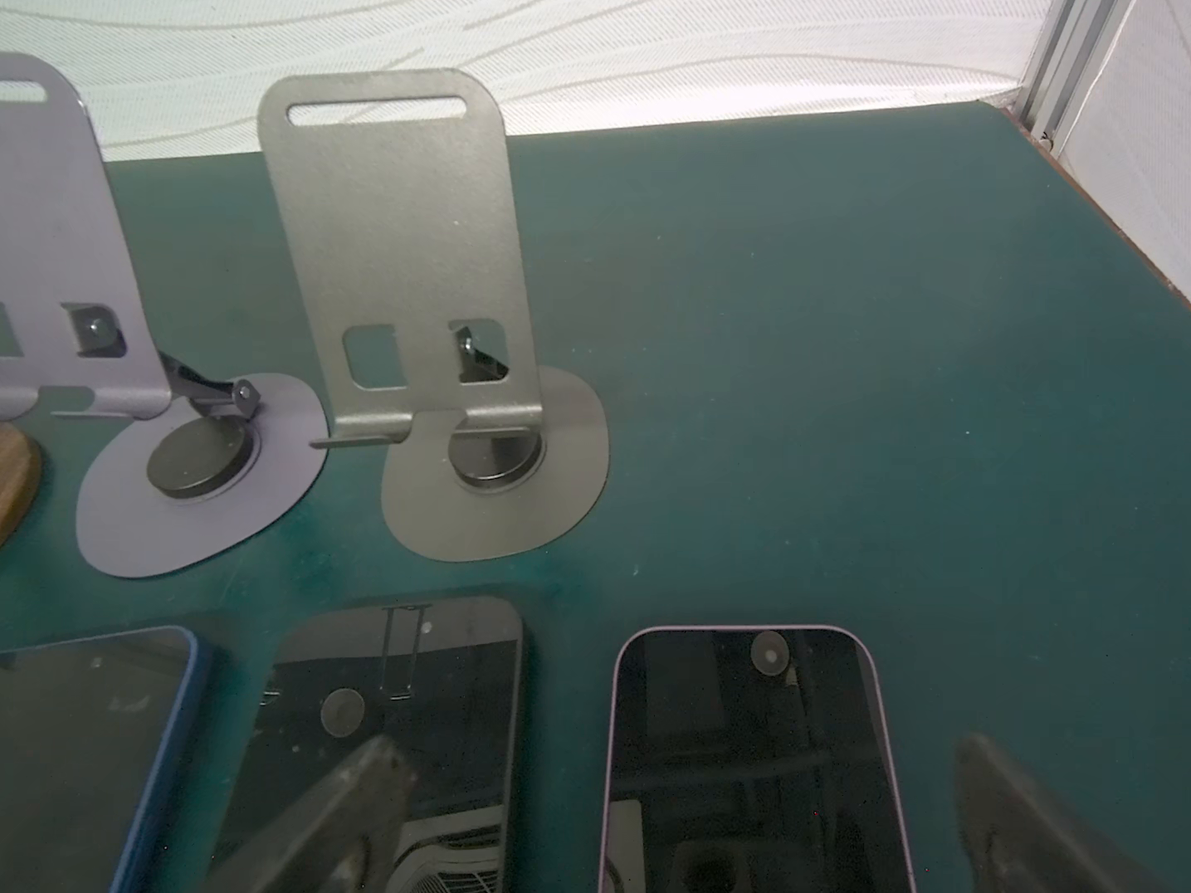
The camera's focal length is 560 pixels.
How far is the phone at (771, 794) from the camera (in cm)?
14.5
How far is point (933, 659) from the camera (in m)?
0.168
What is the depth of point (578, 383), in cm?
23.5
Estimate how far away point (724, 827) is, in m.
0.142
